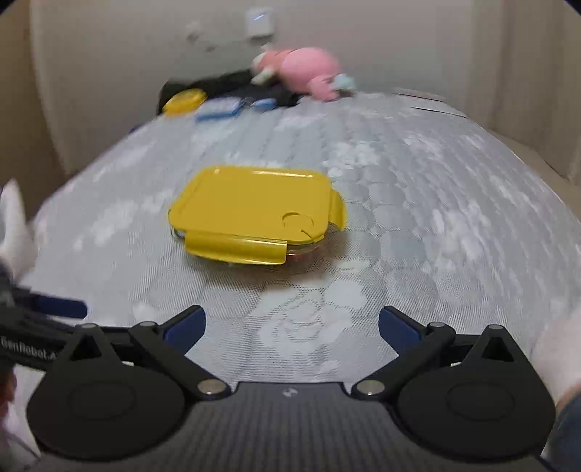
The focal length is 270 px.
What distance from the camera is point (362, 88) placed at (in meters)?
1.191

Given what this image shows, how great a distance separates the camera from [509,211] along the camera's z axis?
416 mm

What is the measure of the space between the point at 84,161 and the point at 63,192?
5.846 ft

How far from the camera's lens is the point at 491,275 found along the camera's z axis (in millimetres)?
305

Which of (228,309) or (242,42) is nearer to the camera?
(228,309)

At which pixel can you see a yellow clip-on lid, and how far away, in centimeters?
(255,211), 31.1 centimeters

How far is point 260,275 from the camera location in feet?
1.061

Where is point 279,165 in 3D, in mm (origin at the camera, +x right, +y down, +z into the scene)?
(-26, -167, 538)

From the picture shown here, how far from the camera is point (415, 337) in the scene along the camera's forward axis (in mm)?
91

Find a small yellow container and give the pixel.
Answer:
(182, 102)

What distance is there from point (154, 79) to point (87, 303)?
1.598 meters

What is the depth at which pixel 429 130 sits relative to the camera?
75.2 centimetres

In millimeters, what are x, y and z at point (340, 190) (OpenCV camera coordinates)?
(85, -99, 464)

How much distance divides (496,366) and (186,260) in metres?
0.351

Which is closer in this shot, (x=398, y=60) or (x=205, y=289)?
(x=205, y=289)

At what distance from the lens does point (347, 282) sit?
311 mm

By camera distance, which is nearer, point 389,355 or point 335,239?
point 389,355

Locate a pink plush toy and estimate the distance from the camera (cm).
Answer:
(308, 71), 93.8 cm

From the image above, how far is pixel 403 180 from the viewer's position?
1.618 feet

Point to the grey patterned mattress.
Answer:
(453, 218)

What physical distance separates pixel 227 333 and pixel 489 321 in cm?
30.6
